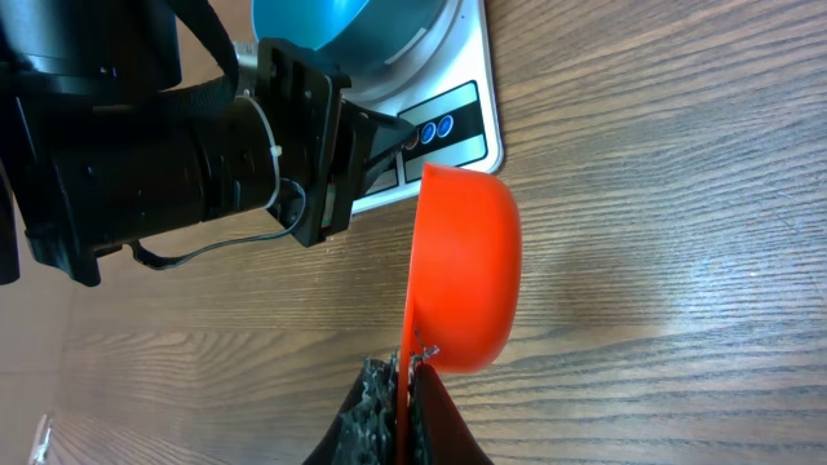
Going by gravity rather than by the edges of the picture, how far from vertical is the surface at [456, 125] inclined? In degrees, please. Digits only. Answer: 82
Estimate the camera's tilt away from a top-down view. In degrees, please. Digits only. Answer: 39
